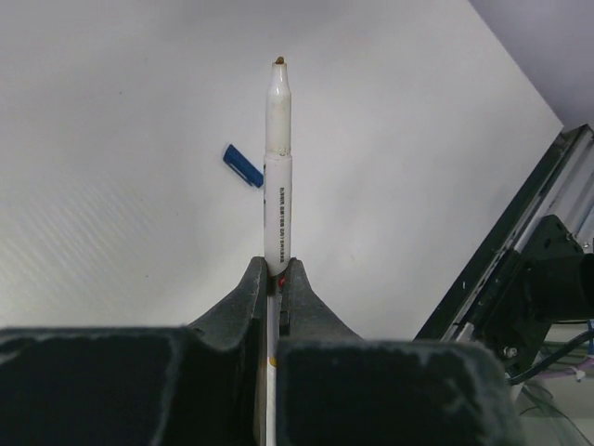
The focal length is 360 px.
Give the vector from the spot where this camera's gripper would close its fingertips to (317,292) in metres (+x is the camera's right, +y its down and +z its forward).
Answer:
(0.017, 0.037, 0.155)

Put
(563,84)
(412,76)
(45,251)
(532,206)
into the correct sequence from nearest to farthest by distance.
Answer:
(45,251)
(412,76)
(532,206)
(563,84)

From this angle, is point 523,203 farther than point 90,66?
Yes

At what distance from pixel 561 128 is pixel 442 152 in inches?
9.48

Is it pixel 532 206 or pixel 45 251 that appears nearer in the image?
pixel 45 251

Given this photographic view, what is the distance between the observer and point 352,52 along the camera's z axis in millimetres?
384

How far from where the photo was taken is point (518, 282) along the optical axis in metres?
0.378

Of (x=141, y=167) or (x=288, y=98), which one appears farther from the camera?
(x=141, y=167)

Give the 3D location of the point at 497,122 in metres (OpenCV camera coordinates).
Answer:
(0.253, -0.129, 0.452)

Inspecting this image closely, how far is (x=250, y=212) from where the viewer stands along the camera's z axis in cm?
29.8

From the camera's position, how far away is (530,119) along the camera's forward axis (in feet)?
1.577

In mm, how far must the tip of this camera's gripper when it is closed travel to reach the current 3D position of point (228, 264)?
143

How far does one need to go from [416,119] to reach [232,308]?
14.34 inches

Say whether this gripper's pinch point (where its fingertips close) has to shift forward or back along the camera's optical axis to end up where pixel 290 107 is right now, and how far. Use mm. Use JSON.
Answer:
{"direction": "back", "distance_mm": 32}

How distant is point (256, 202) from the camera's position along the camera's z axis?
302 mm

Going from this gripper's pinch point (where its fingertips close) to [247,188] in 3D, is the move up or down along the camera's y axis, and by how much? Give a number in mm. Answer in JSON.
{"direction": "up", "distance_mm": 50}

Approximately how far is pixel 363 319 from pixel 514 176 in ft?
0.927

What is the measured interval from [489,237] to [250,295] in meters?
0.372

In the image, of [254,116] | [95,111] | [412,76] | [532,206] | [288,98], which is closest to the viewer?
[288,98]

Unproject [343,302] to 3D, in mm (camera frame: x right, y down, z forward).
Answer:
(41, 66, 311)

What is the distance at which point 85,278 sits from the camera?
24.2cm

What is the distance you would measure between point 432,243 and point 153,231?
261mm

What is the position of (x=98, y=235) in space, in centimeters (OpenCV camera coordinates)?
(-13.7, 0.7, 25.1)

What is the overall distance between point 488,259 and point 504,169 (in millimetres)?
121

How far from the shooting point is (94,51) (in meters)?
0.281

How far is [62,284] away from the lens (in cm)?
23.6

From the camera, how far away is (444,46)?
17.54 inches
